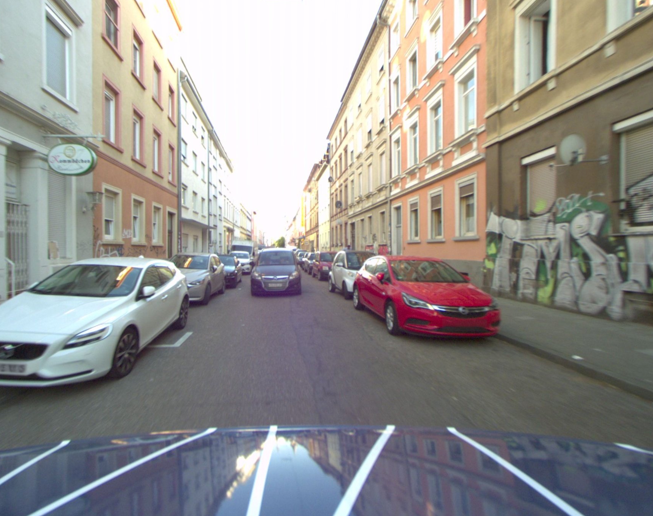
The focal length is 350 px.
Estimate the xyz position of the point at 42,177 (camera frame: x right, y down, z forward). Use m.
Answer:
(-6.80, -1.93, 7.28)

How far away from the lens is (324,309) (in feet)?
31.9

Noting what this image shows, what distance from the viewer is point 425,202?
15382mm

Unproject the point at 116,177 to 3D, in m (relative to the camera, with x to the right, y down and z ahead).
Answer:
(-7.33, -2.81, 10.96)

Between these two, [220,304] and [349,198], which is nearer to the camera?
[220,304]

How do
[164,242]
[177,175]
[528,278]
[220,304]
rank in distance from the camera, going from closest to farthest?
[528,278] → [220,304] → [164,242] → [177,175]

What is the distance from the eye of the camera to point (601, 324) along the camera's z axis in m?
7.55

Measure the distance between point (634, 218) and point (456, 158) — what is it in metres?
6.27

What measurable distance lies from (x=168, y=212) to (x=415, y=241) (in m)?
12.2

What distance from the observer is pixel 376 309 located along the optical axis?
290 inches

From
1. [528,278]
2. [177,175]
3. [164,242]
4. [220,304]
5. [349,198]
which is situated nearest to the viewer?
[528,278]

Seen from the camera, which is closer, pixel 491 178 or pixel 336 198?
pixel 491 178

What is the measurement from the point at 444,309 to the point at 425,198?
1022cm

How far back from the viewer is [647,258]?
6.75 m

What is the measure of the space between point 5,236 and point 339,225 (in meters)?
30.3

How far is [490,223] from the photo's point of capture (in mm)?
10803

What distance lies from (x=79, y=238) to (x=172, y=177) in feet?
32.2

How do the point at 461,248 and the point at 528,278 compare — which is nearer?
the point at 528,278

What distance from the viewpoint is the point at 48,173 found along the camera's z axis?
23.7ft

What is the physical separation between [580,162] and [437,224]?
7521mm

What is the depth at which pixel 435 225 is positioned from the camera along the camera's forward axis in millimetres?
14941

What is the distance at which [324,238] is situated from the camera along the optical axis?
152 ft

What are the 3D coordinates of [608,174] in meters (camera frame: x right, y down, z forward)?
(5.17, -1.58, 7.38)
